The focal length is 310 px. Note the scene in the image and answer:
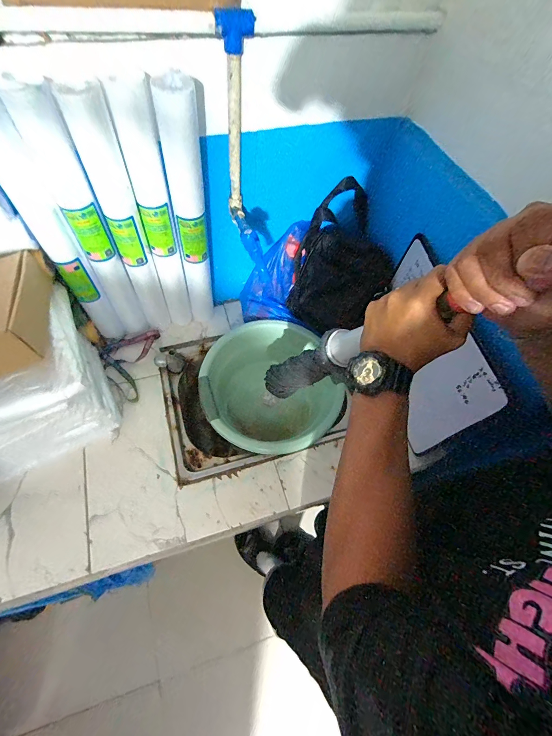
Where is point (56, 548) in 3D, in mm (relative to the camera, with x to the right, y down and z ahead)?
(-422, 348, 555)

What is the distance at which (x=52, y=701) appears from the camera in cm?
104.7

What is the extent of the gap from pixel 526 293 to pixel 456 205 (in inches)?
17.98

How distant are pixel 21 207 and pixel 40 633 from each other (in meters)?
1.62

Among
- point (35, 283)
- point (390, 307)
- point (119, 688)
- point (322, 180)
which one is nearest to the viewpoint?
point (390, 307)

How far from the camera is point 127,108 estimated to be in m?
0.46

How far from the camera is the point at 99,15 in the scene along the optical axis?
0.42 m

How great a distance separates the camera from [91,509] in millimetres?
602

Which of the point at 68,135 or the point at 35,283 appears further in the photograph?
the point at 35,283

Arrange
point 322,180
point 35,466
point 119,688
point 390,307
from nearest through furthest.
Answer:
point 390,307 → point 35,466 → point 322,180 → point 119,688

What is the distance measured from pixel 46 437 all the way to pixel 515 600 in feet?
2.28

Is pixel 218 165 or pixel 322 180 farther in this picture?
pixel 322 180

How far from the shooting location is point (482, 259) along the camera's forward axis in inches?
9.80

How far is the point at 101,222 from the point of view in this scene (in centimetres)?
56.4

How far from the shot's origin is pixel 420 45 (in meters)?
0.58

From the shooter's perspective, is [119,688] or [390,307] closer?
[390,307]

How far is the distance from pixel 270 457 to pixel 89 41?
2.404 feet

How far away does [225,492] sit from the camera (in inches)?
25.37

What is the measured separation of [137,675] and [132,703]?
0.10 meters

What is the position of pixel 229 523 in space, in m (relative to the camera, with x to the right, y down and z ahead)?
(-0.096, 0.322, 0.615)

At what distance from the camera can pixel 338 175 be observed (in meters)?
0.72

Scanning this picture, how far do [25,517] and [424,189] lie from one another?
3.438ft

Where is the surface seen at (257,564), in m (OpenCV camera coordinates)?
(-0.078, 0.797, 1.205)
